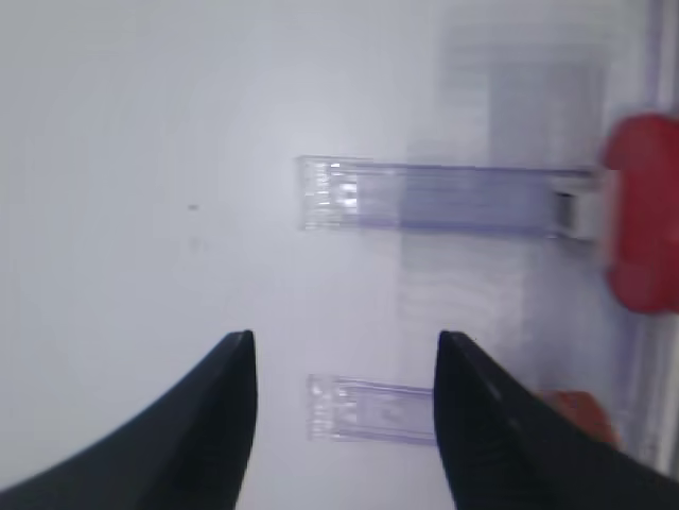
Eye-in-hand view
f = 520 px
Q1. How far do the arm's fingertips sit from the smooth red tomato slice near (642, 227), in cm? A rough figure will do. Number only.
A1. 13

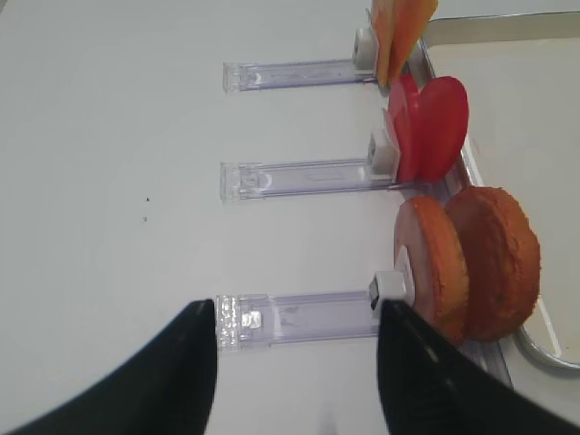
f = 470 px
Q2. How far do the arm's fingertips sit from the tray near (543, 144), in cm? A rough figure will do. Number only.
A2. 38

